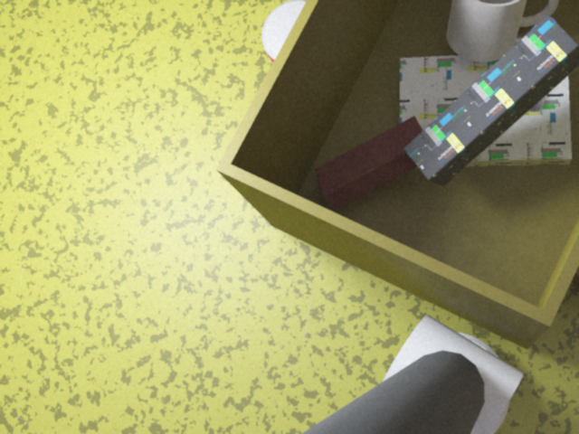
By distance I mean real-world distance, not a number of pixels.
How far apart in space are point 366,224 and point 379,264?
0.421 ft

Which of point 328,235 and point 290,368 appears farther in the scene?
point 290,368

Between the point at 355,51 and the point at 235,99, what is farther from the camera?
the point at 235,99

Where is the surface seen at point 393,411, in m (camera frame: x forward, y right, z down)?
(0.379, 0.049, 0.091)

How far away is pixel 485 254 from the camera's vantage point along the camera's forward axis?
0.85 metres

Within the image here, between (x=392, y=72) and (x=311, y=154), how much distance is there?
0.442 ft

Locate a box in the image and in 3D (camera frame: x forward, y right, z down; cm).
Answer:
(495, 101), at (75.5, 19.2, -10.8)

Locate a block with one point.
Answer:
[368,165]

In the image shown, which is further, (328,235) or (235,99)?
(235,99)

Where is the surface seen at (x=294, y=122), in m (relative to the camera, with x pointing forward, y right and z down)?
(0.793, 0.005, -0.093)

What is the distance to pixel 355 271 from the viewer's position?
34.37 inches

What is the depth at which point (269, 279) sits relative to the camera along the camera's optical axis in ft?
2.92

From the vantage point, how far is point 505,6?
0.80 metres

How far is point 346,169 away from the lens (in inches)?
33.60

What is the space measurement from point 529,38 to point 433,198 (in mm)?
203

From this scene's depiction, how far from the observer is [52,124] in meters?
0.99

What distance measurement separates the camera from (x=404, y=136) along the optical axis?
2.756ft

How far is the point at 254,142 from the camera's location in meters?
0.72

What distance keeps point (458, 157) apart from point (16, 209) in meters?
0.53
